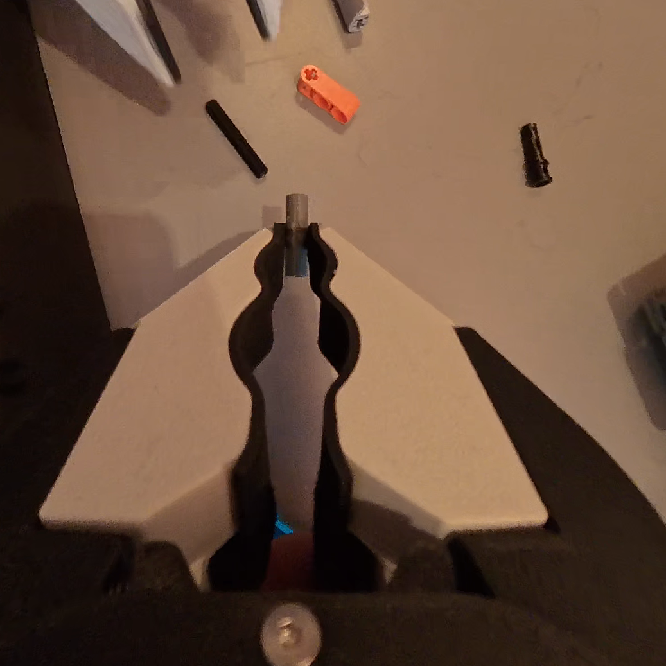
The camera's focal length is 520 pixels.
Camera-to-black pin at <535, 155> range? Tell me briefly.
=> 19.1 cm, roughly.
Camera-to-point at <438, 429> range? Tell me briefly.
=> 7.8 cm, roughly.
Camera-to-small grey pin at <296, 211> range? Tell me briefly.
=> 14.6 cm, roughly.
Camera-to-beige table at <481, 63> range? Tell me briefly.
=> 19.4 cm, roughly.
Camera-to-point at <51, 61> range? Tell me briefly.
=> 15.8 cm, roughly.
